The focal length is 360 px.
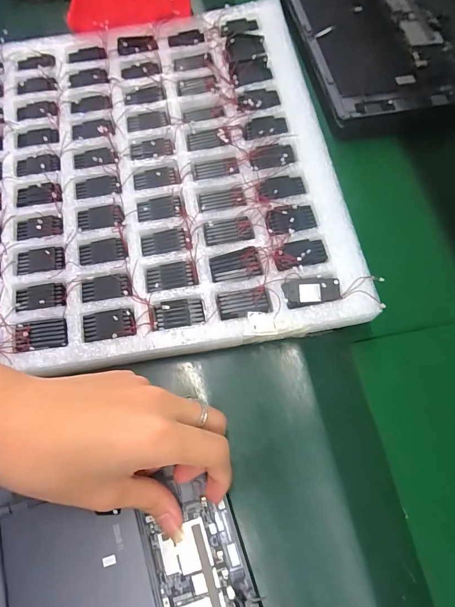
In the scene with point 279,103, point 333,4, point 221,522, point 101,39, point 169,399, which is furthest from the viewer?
point 333,4

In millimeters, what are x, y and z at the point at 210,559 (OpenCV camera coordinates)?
(-11, 169, 221)

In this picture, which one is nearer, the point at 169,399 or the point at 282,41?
the point at 169,399

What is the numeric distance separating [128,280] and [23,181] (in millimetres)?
145

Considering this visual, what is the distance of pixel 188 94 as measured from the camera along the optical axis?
1.250 feet

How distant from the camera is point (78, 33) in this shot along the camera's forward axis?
0.422 m

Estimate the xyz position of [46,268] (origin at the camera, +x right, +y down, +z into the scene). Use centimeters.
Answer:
(-15.4, -2.9, 29.7)

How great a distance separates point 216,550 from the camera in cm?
22.4

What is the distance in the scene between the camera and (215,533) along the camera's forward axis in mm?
228

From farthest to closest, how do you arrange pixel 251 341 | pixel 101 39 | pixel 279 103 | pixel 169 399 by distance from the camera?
pixel 101 39
pixel 279 103
pixel 251 341
pixel 169 399

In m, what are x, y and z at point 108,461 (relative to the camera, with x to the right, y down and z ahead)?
(-0.061, 0.081, 0.172)

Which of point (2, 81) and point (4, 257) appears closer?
point (4, 257)

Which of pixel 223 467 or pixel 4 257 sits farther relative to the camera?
pixel 4 257

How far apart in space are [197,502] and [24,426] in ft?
0.420

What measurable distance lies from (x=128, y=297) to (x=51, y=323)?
6.5 centimetres

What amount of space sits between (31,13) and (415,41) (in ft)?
1.599

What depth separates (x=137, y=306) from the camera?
0.923 ft

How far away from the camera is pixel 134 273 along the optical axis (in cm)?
29.8

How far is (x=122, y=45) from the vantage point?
40.5cm

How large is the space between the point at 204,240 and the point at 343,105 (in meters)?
0.218

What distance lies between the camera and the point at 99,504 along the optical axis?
7.58 inches

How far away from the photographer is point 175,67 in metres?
0.396

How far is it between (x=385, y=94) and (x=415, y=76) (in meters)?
0.048
